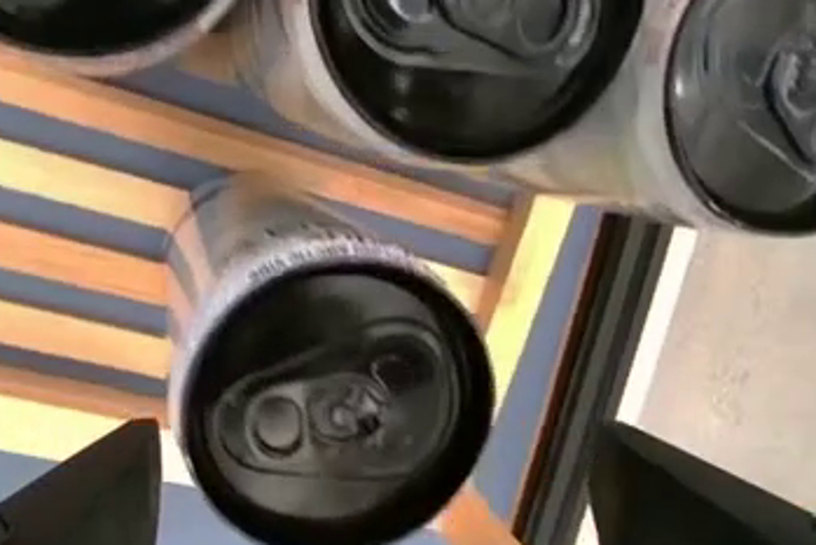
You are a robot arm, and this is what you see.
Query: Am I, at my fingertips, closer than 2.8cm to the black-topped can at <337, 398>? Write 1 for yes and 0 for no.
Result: 1
